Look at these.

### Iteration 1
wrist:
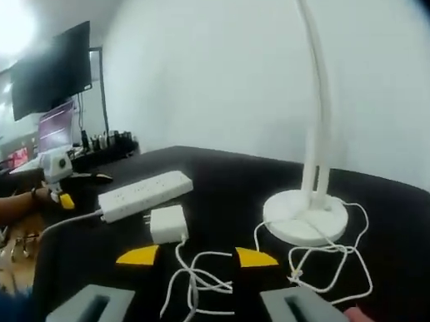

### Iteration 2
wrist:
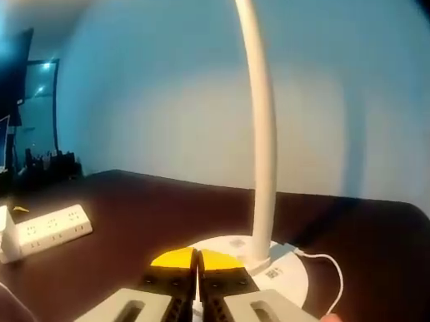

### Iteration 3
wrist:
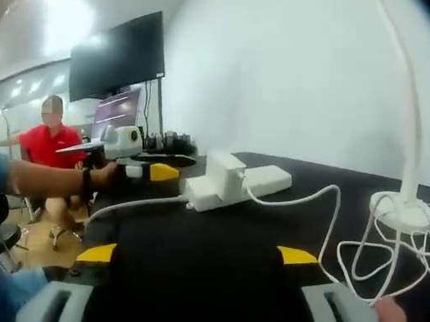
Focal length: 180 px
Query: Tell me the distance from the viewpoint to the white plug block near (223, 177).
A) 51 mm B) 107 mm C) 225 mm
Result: C) 225 mm
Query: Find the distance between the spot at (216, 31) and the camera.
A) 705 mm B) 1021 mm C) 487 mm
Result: B) 1021 mm
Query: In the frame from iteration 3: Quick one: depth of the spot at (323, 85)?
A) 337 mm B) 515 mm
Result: B) 515 mm
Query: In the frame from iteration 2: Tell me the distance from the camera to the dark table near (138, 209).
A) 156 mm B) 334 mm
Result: B) 334 mm
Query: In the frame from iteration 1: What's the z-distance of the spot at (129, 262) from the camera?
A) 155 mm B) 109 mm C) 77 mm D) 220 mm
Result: C) 77 mm
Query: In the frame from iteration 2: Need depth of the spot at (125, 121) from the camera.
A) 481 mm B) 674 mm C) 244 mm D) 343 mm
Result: B) 674 mm
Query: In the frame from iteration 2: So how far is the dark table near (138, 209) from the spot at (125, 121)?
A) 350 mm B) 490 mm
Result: B) 490 mm
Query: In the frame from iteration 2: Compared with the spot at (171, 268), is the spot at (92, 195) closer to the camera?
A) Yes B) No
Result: B) No
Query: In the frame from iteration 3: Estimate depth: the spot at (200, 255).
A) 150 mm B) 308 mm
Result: A) 150 mm
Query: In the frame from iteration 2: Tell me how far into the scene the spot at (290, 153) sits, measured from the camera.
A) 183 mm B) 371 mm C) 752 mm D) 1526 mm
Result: B) 371 mm
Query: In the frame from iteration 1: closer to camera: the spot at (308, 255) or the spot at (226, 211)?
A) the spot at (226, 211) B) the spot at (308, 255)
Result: B) the spot at (308, 255)
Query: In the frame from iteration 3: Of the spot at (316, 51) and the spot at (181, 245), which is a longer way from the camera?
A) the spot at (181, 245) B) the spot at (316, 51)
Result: B) the spot at (316, 51)
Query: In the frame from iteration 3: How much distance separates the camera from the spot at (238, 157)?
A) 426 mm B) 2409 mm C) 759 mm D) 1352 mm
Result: C) 759 mm
